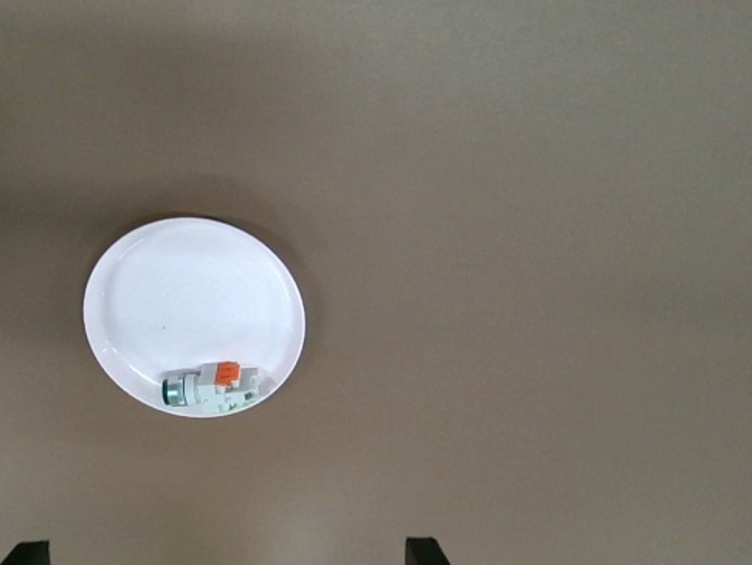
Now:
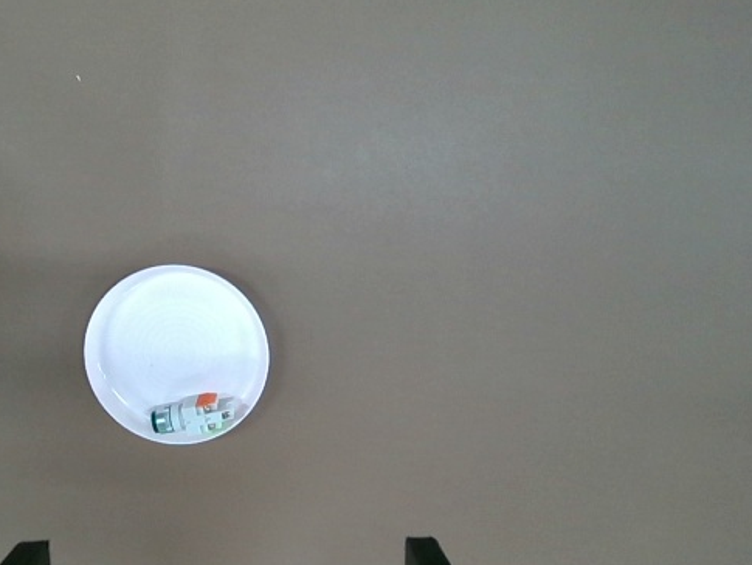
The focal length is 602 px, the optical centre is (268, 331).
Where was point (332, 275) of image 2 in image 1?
[392, 240]
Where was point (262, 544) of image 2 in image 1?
[277, 511]
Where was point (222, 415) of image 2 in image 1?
[245, 395]
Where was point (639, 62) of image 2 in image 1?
out of view
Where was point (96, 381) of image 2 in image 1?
[98, 343]
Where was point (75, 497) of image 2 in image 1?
[75, 453]
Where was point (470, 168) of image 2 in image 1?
[595, 118]
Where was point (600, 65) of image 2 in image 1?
out of view
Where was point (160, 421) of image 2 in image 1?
[172, 393]
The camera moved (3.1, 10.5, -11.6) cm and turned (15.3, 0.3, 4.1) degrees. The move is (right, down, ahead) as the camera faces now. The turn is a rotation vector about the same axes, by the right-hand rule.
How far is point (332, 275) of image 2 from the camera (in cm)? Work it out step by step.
In image 1: (392, 240)
Lens distortion: small
Without the rotation = (392, 240) rotated by (-15.3, -0.3, -4.1) degrees = (387, 393)
Disparity in y = 393 - 275 = 118 px
Pixels from centre = 393 - 331 = 62 px
Depth = (focal length · move down - pixels from centre · move ahead) / disparity = (602 · 10.5 - 62 · (-11.6)) / 118 = (6321 - (-719.2)) / 118 = 7040.2 / 118 = 59.7 cm
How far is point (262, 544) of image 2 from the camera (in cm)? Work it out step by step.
In image 1: (277, 511)
Lens distortion: small
Without the rotation = (277, 511) rotated by (-15.3, -0.3, -4.1) degrees = (296, 705)
Disparity in y = 705 - 544 = 161 px
Pixels from centre = 705 - 331 = 374 px
Depth = (focal length · move down - pixels from centre · move ahead) / disparity = (602 · 10.5 - 374 · (-11.6)) / 161 = (6321 - (-4338.4)) / 161 = 10659.4 / 161 = 66.2 cm
